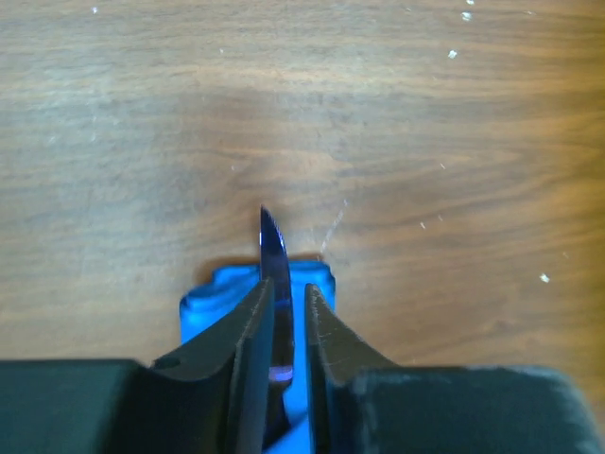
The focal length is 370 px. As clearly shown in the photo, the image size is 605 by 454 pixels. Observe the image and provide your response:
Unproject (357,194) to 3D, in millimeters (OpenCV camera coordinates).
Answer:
(29, -21, 216)

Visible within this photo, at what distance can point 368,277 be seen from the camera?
9.18 inches

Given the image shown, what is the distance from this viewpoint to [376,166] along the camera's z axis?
213 millimetres

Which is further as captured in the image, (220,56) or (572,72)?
(572,72)

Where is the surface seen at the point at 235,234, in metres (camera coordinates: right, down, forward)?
(-0.042, 0.002, 0.211)

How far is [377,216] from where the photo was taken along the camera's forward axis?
8.73 inches

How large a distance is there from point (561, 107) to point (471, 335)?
15.9cm

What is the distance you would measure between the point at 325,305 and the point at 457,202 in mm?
147

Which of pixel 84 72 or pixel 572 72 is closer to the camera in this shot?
pixel 84 72

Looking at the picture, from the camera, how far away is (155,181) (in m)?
0.195

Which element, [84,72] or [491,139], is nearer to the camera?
[84,72]

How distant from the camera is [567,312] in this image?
0.270 m

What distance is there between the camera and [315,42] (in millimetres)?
188

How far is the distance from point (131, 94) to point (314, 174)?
0.332 ft

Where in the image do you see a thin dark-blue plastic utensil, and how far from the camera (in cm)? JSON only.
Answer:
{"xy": [272, 246], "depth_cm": 20.9}

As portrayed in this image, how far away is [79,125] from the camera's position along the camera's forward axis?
0.594 ft

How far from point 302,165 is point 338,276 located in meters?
0.072

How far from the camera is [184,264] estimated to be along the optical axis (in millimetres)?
211
